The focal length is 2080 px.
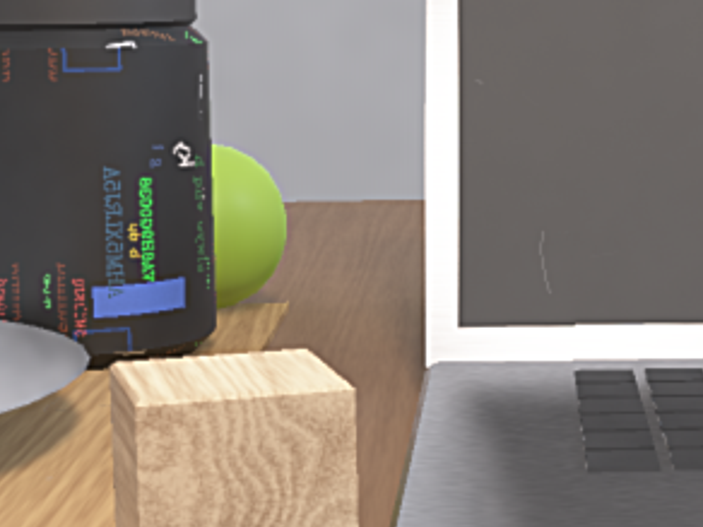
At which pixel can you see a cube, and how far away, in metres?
(234, 480), 0.395 metres

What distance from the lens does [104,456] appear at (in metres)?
0.53

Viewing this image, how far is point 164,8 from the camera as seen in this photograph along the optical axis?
636mm

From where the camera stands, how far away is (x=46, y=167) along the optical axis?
0.62 meters

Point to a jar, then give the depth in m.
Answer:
(80, 162), 0.625 m

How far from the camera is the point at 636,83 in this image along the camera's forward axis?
0.61 m

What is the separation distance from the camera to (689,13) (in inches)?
24.24

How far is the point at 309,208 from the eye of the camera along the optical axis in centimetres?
107.6

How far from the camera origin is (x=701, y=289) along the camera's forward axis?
23.11 inches
